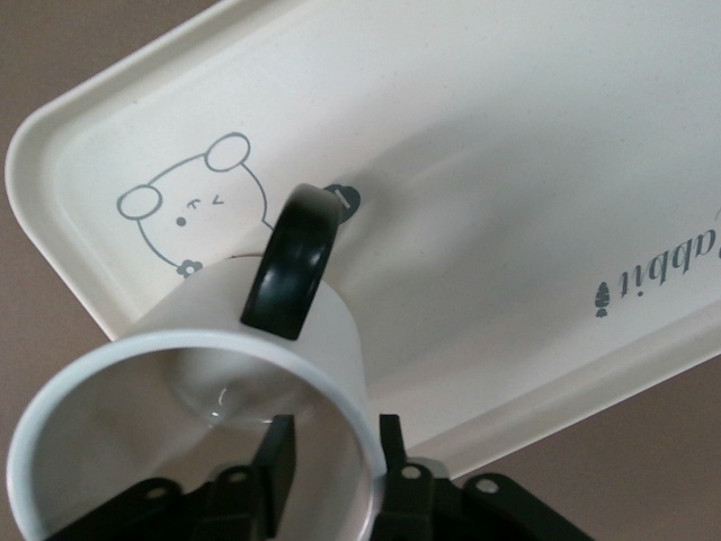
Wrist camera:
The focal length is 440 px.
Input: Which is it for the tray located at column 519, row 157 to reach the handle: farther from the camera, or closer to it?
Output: closer
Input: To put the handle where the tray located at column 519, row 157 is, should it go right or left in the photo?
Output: right
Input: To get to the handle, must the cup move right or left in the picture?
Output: right
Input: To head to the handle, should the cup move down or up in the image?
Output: up
